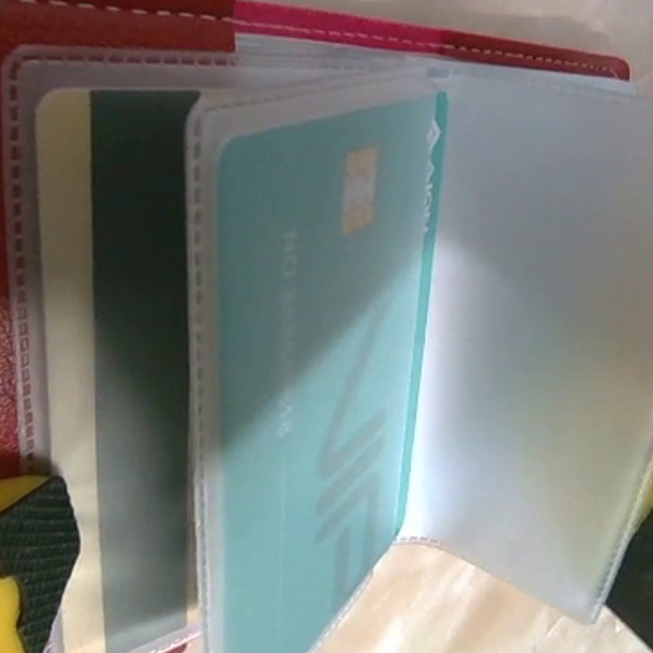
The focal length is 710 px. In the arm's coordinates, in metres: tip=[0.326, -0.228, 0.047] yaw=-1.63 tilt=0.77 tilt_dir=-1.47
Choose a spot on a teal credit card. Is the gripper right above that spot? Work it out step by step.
Teal credit card: at (320, 359)
Spot straight below the gripper: (313, 468)
Gap right in the image ~ 0.001 m
Gap up in the image ~ 0.018 m
Image right, in the arm's axes = (cos(yaw), sin(yaw)) = (cos(-1.63), sin(-1.63)) = (-0.059, -0.998)
Image up, in the arm's axes = (-sin(yaw), cos(yaw)) = (0.998, -0.059)
Move = gap right * image right + gap up * image up = 0.001 * (-0.059, -0.998) + 0.018 * (0.998, -0.059) = (0.018, -0.002) m
New position = tip + move = (0.326, -0.228) + (0.018, -0.002) = (0.344, -0.230) m
Distance to move = sqrt(0.018**2 + (-0.002)**2) = 0.018 m
Lined up (within 0.02 m)? 0.018 < 0.02, so yes
